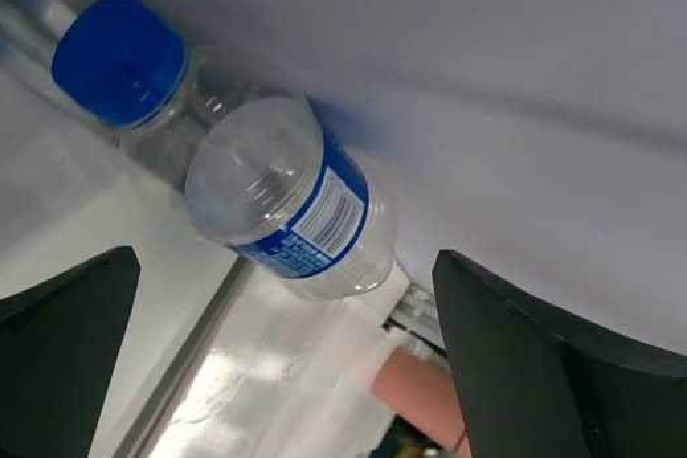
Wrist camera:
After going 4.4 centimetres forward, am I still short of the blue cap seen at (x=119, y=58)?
No
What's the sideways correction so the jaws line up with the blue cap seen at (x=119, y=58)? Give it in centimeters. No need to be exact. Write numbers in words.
Four centimetres left
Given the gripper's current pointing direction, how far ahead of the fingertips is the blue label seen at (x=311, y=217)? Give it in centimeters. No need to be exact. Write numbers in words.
Two centimetres
